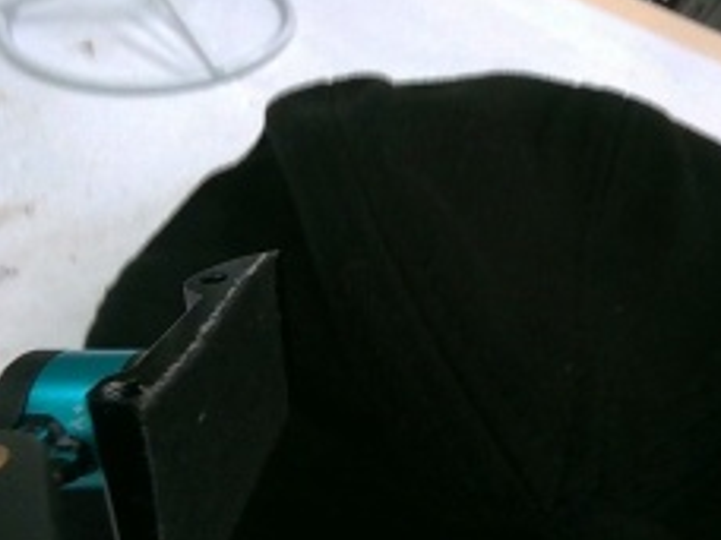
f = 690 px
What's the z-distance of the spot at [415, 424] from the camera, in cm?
15.2

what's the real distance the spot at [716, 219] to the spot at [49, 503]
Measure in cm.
16.8

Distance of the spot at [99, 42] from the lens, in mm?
344

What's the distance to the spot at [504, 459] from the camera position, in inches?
5.7

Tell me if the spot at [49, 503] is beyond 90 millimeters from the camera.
Nope.

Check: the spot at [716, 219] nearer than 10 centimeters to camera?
Nope.

